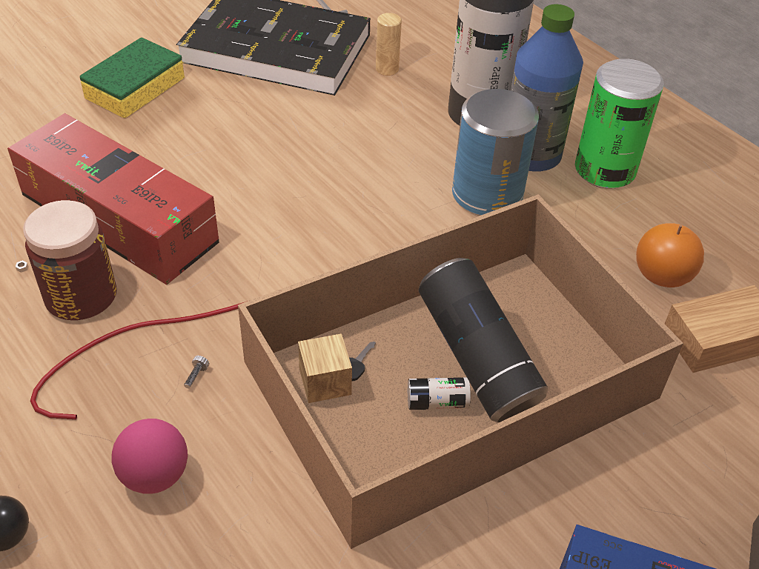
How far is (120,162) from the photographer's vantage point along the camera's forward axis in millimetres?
902

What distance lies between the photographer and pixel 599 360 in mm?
833

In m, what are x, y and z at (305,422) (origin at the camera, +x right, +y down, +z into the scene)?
(-0.055, 0.102, 0.697)

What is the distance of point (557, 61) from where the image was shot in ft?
3.013

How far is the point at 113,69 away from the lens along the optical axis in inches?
41.62

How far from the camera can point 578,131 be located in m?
1.060

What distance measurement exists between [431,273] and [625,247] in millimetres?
253

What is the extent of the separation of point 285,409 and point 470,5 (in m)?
0.466

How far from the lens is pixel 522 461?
0.756m

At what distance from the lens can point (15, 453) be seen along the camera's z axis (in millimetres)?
752

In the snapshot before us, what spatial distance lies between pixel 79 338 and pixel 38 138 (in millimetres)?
221

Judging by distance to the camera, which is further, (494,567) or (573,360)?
(573,360)

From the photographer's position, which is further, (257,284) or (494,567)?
(257,284)

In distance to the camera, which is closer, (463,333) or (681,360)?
(463,333)

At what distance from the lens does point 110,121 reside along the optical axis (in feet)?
3.425

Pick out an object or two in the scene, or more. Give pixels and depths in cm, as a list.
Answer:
- can (618, 122): 92.9 cm
- bottle (550, 82): 92.7 cm

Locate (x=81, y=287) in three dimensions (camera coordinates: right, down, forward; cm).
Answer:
(-25.8, 0.3, 81.3)

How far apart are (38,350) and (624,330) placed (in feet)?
1.674
